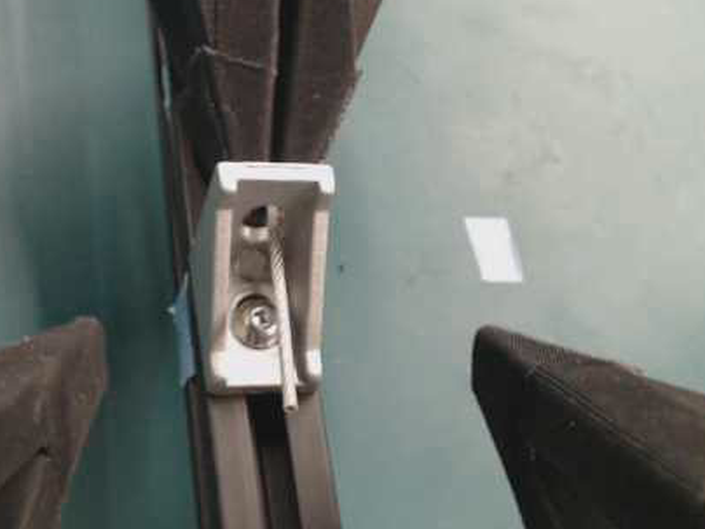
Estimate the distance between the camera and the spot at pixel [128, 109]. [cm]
Estimated at 25.5 cm.
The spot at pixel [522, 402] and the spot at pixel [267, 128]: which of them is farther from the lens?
Looks like the spot at pixel [267, 128].
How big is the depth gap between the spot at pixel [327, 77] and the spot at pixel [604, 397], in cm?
I'd say 5.4 cm.
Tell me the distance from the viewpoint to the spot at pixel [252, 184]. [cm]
I'd estimate 17.4 cm.
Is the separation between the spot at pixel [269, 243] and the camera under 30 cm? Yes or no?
Yes
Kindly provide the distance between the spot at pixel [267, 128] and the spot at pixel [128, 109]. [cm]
My estimate is 8.6 cm.
